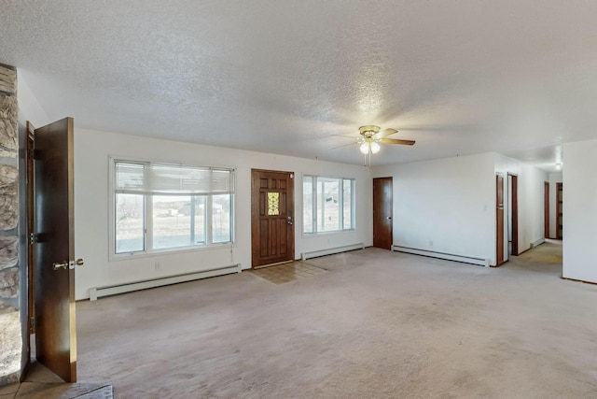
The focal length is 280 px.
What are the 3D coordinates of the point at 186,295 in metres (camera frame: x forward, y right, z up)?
(4.04, -1.62, -1.38)

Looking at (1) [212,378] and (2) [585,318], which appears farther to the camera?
(2) [585,318]

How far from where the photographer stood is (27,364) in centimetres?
223

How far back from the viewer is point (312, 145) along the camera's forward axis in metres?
4.96

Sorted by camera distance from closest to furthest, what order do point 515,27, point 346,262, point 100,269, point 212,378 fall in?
point 515,27, point 212,378, point 100,269, point 346,262

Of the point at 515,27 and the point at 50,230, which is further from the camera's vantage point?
the point at 50,230

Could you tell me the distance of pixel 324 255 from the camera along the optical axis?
22.5 ft

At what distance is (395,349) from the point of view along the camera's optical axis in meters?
2.59

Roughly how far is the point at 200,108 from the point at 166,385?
2.55m

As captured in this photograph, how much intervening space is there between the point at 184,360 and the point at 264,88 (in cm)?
247

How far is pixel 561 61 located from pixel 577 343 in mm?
2567

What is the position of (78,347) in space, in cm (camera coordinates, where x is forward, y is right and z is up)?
(263, -206, -138)

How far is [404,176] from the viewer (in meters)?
7.28

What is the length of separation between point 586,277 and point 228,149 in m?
6.40

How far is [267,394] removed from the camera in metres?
1.99

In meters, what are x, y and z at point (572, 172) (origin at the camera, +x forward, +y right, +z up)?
(4.71, 4.59, 0.45)

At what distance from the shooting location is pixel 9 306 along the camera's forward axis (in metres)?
1.96

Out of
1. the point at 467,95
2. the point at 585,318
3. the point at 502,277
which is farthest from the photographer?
the point at 502,277

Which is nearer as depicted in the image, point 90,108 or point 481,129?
point 90,108

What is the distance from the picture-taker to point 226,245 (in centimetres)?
522

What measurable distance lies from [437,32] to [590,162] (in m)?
4.86

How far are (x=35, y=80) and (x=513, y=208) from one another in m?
8.71

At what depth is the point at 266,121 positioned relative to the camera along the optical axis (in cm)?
350
